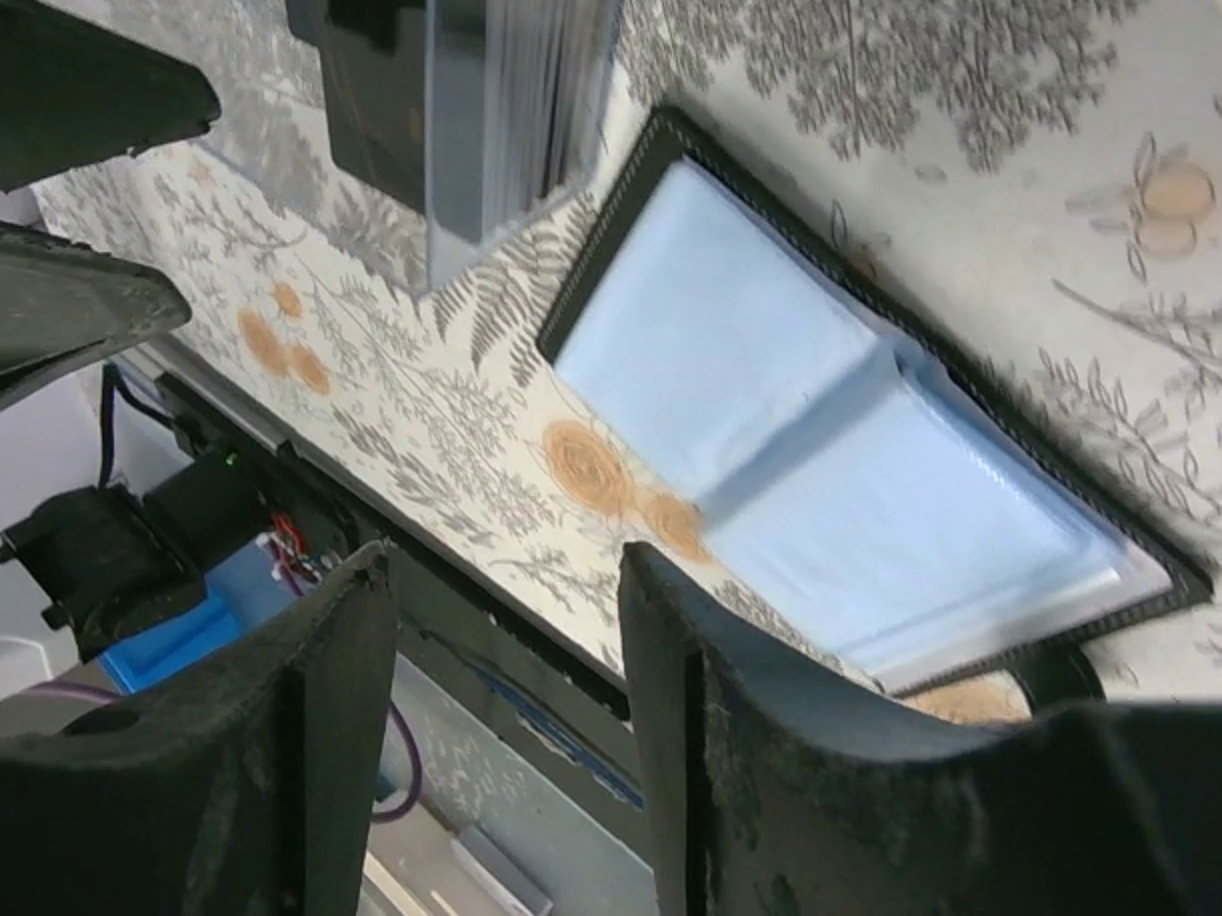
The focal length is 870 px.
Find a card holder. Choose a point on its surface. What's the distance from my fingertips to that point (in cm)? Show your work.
Where the fingertips would meet: at (507, 552), depth ≈ 14.9 cm
Card holder: at (937, 545), depth ≈ 20.8 cm
Forward = object depth − fingertip depth = 20.8 − 14.9 = 5.9 cm
Right of the fingertips ≈ 10.4 cm
Down from the fingertips ≈ 0.6 cm
Straight-line distance = √(forward² + right² + down²) = √(5.9² + 10.4² + 0.6²) = 12.0 cm
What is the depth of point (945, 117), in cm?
16.4
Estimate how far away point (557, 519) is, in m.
0.343
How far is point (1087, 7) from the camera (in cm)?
14.0
